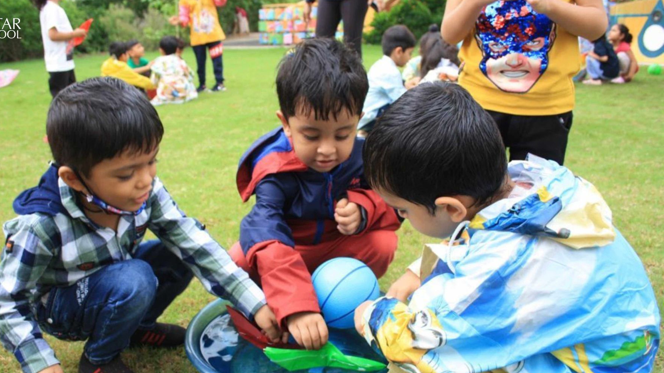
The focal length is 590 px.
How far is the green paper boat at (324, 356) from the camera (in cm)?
191.1
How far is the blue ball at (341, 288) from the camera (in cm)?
208.8
